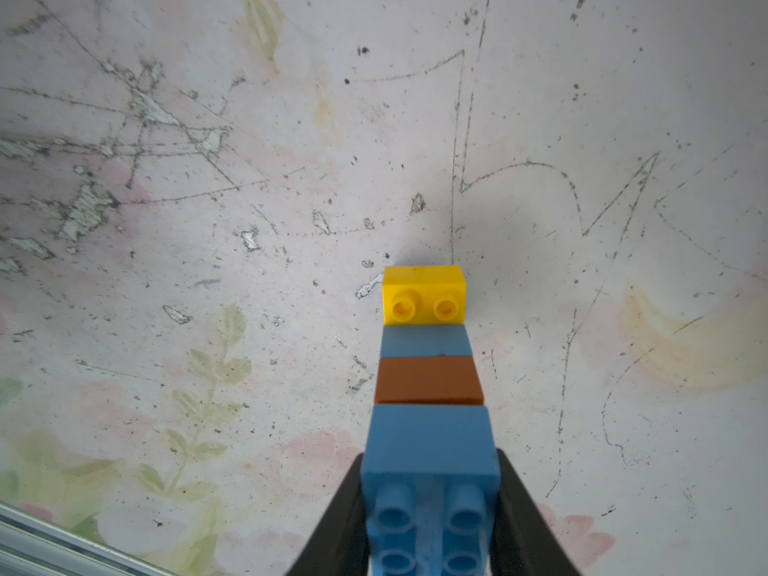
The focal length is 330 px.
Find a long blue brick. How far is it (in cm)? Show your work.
Position in the image: (407, 341)
Edges: (382, 342), (468, 339)
Span in pixels = sqrt((468 - 382)^2 + (342 - 339)^2) = 86 px
Physical span ≈ 3.1 cm
Distance from the camera = focal length * physical span / span in pixels = 330 * 3.1 / 86 = 11.9 cm
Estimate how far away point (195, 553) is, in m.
0.256
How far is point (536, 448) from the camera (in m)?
0.235
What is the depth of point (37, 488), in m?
0.224
